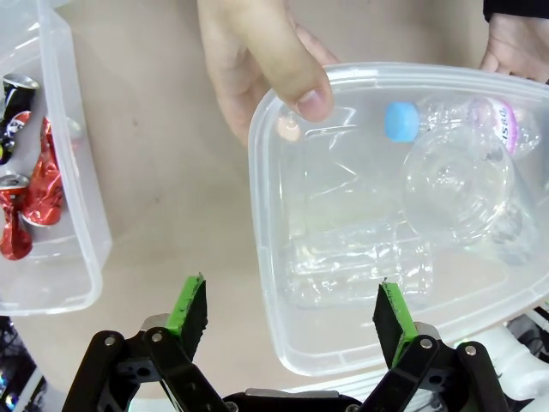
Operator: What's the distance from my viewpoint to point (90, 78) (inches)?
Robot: About 11.3 in.
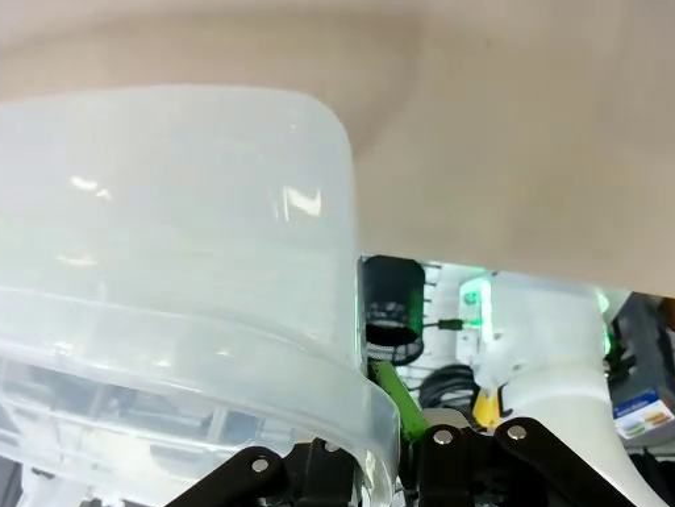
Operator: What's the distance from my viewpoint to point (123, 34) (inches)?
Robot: About 9.4 in.
